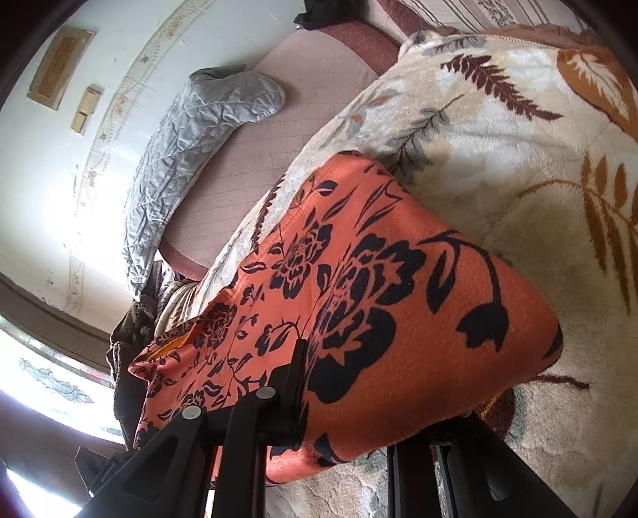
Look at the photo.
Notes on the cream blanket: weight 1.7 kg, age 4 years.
The grey quilted pillow at (191,132) is how far from point (311,434)? Answer: 494 millimetres.
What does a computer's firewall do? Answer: A firewall monitors network traffic and blocks connections that aren't allowed.
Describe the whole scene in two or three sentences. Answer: A black gripper is in front of a piece of orange-red fabric with a dark floral pattern. Behind it is a cream blanket with brown and grey leaf designs, next to pink quilted upholstery and a shiny grey quilted item. A pale wall and a bright area are visible on the left side.
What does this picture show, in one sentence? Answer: It shows a wide-angle view of a black gripper at a patterned piece of cloth, with a leaf-print blanket and padded furnishings around it.
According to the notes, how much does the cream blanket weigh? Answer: The cream blanket weighs 1.7 kg.
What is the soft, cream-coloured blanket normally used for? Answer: Keeping warm
